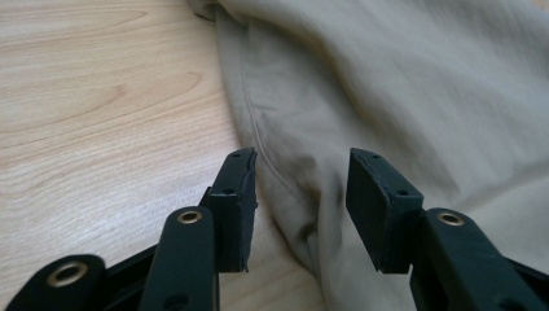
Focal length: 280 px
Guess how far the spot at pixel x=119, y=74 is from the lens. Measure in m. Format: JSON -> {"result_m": 0.157}
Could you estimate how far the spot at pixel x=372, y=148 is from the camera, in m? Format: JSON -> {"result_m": 0.147}
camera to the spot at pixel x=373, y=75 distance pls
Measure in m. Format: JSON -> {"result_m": 0.160}
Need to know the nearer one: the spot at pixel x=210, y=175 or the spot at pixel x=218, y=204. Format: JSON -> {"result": "spot at pixel x=218, y=204"}
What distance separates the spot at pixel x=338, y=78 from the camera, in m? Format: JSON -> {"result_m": 0.163}
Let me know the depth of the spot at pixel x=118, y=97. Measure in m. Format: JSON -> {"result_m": 0.150}
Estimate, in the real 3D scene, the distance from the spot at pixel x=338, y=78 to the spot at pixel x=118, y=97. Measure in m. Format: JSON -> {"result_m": 0.122}
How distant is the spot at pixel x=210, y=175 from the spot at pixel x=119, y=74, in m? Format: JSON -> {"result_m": 0.082}
